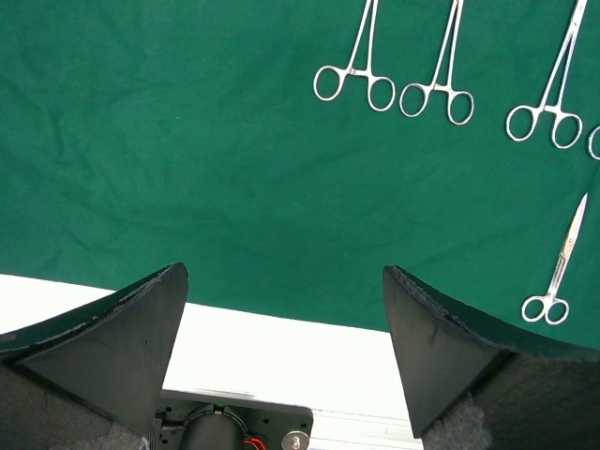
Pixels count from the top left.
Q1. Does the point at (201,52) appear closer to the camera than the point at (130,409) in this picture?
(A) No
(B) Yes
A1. (A) No

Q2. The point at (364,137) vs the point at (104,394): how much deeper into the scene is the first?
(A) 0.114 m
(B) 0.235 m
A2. (B) 0.235 m

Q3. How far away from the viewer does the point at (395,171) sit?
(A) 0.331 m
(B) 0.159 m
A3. (A) 0.331 m

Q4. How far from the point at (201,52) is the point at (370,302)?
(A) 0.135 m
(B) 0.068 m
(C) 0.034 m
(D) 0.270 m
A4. (D) 0.270 m

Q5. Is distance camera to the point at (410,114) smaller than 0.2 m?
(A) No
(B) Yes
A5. (A) No

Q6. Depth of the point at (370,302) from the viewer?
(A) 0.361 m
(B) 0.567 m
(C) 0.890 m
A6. (A) 0.361 m

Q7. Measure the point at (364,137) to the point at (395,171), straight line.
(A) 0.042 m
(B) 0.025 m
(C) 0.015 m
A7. (A) 0.042 m

